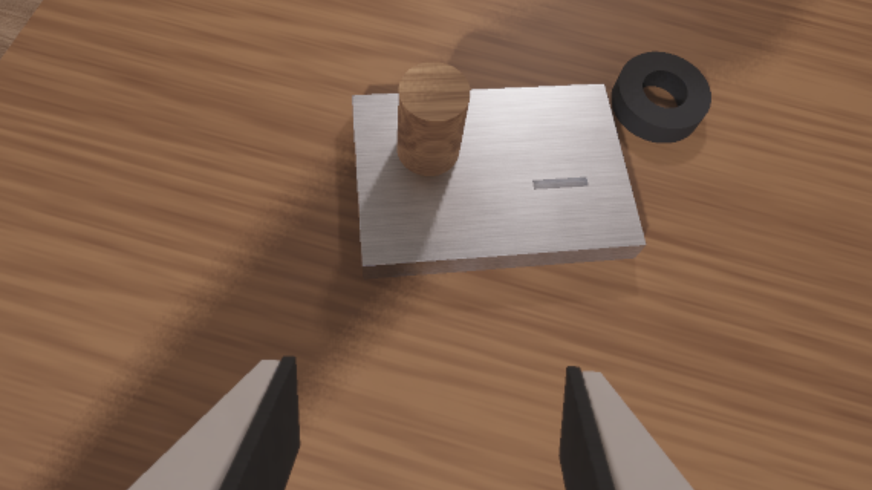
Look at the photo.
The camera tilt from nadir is 23 deg.
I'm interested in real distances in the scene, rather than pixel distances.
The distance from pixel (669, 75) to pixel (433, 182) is 19.4 cm.
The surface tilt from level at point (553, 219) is 0 deg.
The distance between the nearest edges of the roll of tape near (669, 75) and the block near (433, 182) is 1.1 cm.
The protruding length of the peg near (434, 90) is 6.2 cm.
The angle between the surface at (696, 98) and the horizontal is 0 deg.
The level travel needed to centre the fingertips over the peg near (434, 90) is 20.6 cm.
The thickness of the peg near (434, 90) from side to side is 4.0 cm.
